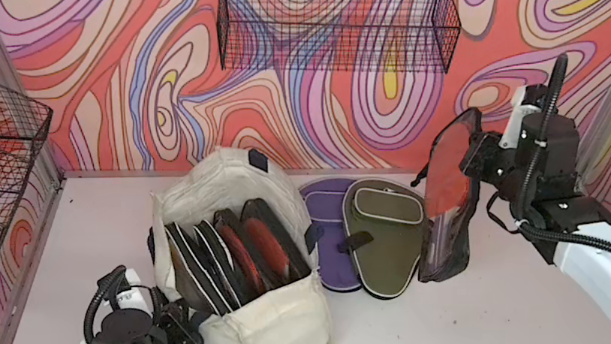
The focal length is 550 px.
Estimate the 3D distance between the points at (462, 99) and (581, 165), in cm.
33.5
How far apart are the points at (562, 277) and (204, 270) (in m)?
0.680
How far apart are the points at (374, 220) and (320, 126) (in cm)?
24.2
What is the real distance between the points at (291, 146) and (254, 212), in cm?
30.5
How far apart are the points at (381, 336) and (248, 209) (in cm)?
32.6
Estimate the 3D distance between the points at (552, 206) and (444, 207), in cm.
27.5
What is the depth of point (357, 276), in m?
1.020
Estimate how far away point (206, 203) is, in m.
0.960
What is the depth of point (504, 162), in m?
0.727
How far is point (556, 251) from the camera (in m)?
0.612
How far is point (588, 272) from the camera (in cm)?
57.2
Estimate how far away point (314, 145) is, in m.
1.217
